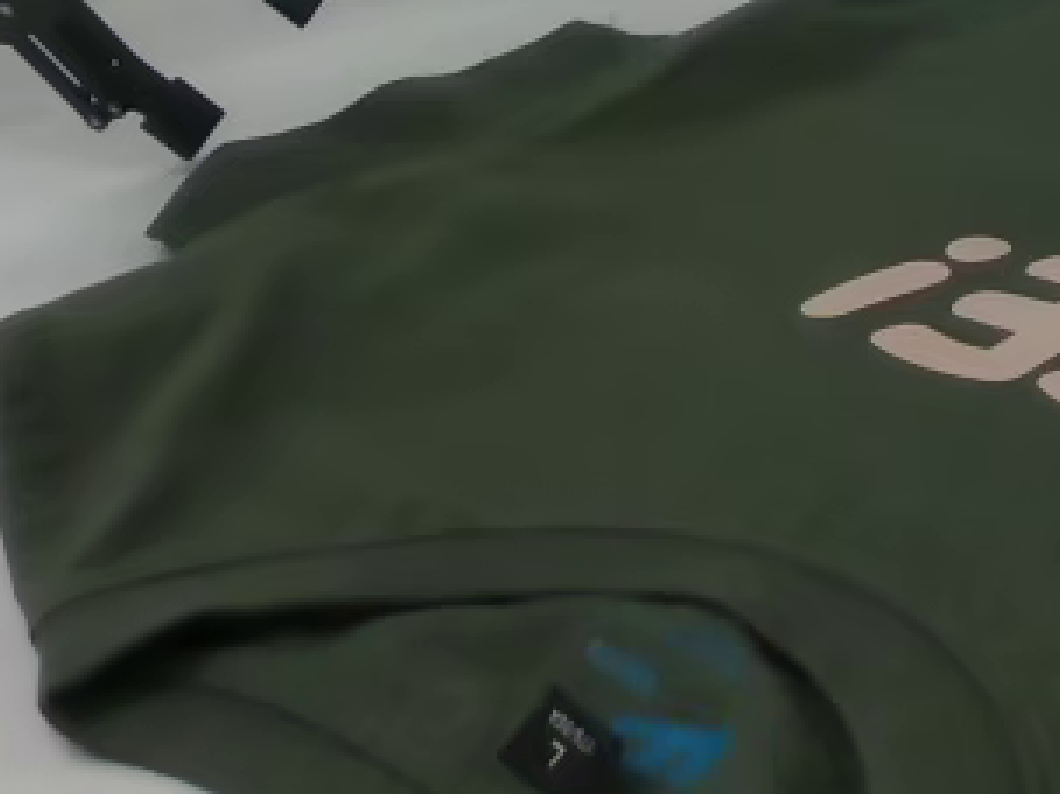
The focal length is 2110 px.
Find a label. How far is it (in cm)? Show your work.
Position in the image: (561, 750)
Edges: (526, 723), (615, 792)
Size in pixels = √((615 − 526)² + (792 − 723)²) = 113 px
Real size ≈ 1.7 cm
Distance from the camera = focal length × real size / size in pixels = 2110 × 1.7 / 113 = 31.7 cm
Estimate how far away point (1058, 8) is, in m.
0.619
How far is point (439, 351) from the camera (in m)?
0.452
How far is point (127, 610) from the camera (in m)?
0.364
